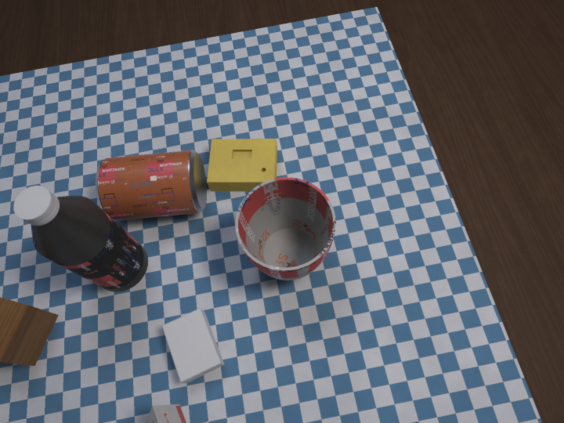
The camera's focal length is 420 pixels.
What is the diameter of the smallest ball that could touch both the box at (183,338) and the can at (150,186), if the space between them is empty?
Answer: 11 cm
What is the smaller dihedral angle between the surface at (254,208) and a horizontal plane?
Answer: 84 degrees
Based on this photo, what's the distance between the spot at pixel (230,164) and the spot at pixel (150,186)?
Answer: 10 cm
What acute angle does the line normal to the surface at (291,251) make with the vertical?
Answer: 0 degrees
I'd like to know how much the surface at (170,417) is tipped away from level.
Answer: 90 degrees
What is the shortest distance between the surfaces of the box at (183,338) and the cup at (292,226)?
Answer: 8 cm
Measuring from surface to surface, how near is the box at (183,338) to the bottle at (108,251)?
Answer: 7 cm
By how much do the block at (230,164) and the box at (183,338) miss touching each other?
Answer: 15 cm
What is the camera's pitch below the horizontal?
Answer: 66 degrees
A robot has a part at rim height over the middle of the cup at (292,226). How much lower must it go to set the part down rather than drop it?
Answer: 9 cm
